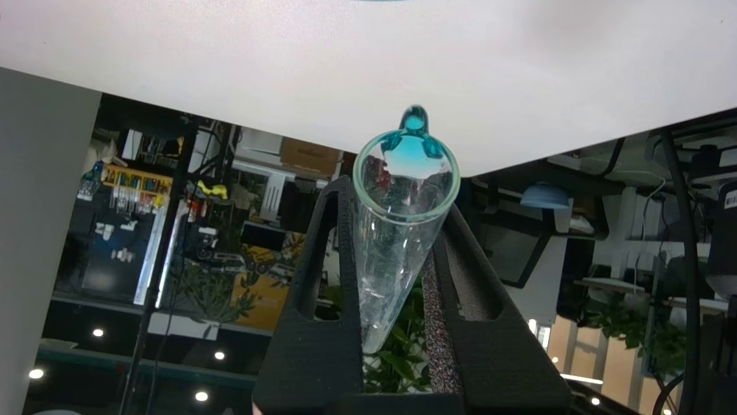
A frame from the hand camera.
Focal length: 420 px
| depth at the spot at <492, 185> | 201 centimetres |
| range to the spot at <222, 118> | 46 centimetres |
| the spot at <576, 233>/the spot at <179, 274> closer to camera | the spot at <576, 233> |
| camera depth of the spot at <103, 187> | 218 centimetres |
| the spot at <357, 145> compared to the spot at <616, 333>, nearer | the spot at <357, 145> |
